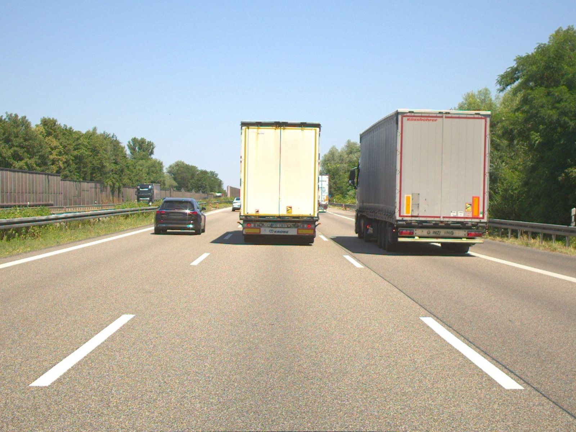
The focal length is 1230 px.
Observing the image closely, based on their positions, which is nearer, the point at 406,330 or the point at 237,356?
the point at 237,356

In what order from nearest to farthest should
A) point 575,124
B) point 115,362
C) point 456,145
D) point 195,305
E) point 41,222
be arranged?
point 115,362 → point 195,305 → point 456,145 → point 41,222 → point 575,124

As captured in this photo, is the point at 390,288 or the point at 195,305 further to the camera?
the point at 390,288

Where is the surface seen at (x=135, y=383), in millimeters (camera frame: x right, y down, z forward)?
(-1241, 1359, 10051)

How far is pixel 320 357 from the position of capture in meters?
11.8

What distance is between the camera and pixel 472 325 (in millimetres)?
14868

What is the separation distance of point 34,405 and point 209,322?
6062 millimetres

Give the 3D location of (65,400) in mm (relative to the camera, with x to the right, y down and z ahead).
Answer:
(-1660, 1366, 9221)

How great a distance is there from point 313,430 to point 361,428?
33 cm

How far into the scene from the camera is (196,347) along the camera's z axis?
40.9ft

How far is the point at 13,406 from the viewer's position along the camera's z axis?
351 inches

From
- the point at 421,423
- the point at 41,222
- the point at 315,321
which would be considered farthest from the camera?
the point at 41,222

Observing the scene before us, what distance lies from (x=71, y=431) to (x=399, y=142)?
28.7 m

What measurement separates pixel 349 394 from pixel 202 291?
10.1m

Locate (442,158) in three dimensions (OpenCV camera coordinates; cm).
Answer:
(410, -151, 3263)

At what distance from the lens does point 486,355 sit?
1210 centimetres

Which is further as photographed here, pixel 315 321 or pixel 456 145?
pixel 456 145

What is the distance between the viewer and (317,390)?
32.0ft

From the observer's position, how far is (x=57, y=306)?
17.0 metres

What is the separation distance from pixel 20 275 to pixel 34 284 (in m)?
2.63

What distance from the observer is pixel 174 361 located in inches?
450

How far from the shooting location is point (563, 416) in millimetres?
8625

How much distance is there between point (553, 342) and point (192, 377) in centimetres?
460
